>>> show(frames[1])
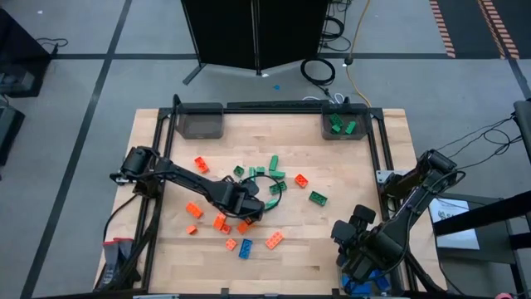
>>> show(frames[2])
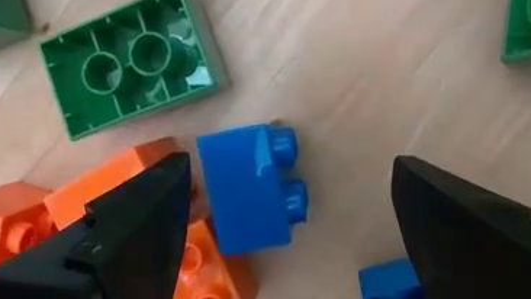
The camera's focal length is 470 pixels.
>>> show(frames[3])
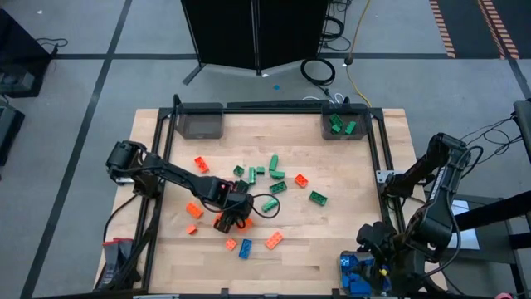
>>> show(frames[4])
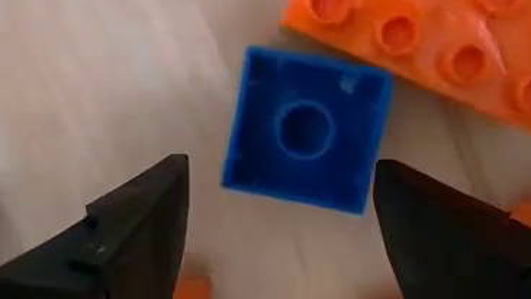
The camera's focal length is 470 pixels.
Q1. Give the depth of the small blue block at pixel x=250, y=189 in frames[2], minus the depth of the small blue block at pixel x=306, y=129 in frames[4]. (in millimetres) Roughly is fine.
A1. 22 mm

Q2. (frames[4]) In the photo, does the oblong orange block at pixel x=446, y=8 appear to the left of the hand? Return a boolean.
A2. false

